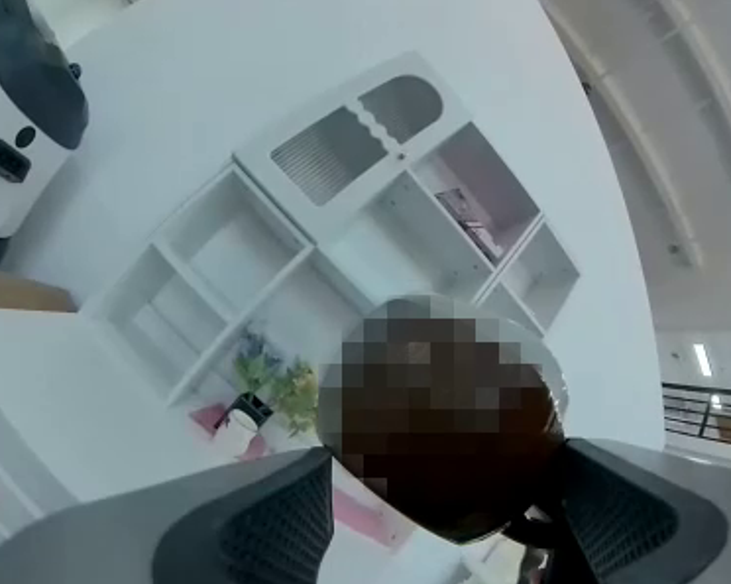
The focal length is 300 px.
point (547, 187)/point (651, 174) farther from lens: Point (651, 174)
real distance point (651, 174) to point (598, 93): 1.52 m
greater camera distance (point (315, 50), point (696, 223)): Point (696, 223)
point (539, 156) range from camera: 1.21 m
